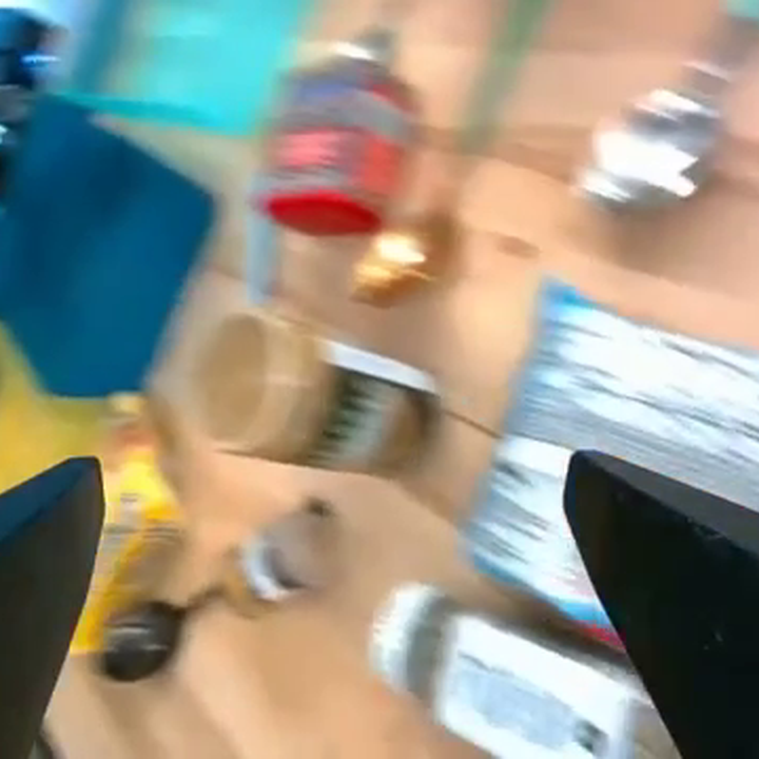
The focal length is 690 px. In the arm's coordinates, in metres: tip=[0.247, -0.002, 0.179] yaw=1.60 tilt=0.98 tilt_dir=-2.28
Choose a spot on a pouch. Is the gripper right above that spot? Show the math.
Pouch: at (711, 456)
Going straight down, the gripper lands at: (730, 517)
Error right in the picture ≈ 0.009 m (as if seen from straight overhead; perspective puts the point's pixel left of the landing spot)
Error up in the picture ≈ 0.017 m
Picture right, in the arm's axes = (cos(yaw), sin(yaw)) = (cos(1.60), sin(1.60)) = (-0.029, 1.000)
Picture up, in the arm's axes = (-sin(yaw), cos(yaw)) = (-1.000, -0.029)
Move = error right × picture right + error up × picture up = 0.009 × (-0.029, 1.000) + 0.017 × (-1.000, -0.029) = (-0.017, 0.009) m
New position = tip + move = (0.247, -0.002) + (-0.017, 0.009) = (0.230, 0.007) m
Distance to move = √((-0.017)² + 0.009²) = 0.019 m
Lined up (within 0.02 m)? 0.019 < 0.02, so yes
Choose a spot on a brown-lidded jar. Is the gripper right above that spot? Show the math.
Brown-lidded jar: at (300, 401)
Going straight down, the gripper lands at: (730, 517)
Error right in the picture ≈ -0.105 m
Error up in the picture ≈ 0.042 m
Picture right, in the arm's axes = (cos(yaw), sin(yaw)) = (cos(1.60), sin(1.60)) = (-0.029, 1.000)
Picture up, in the arm's axes = (-sin(yaw), cos(yaw)) = (-1.000, -0.029)
Move = error right × picture right + error up × picture up = -0.105 × (-0.029, 1.000) + 0.042 × (-1.000, -0.029) = (-0.039, -0.106) m
New position = tip + move = (0.247, -0.002) + (-0.039, -0.106) = (0.208, -0.108) m
Distance to move = √((-0.039)² + (-0.106)²) = 0.113 m
Lined up (within 0.02 m)? 0.113 ≥ 0.02, so no
